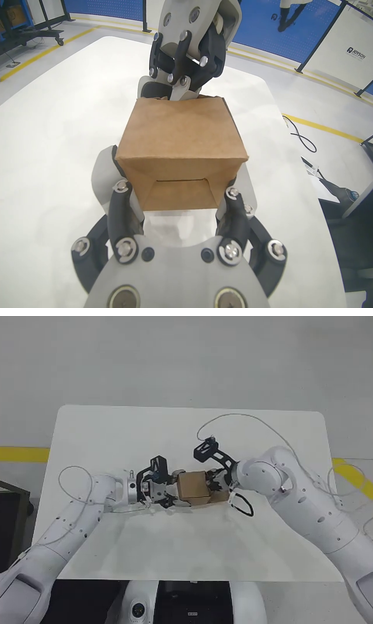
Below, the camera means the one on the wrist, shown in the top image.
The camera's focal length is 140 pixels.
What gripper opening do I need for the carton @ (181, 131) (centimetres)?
roughly 8.1 centimetres
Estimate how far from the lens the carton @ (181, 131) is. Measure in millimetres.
roughly 100 millimetres
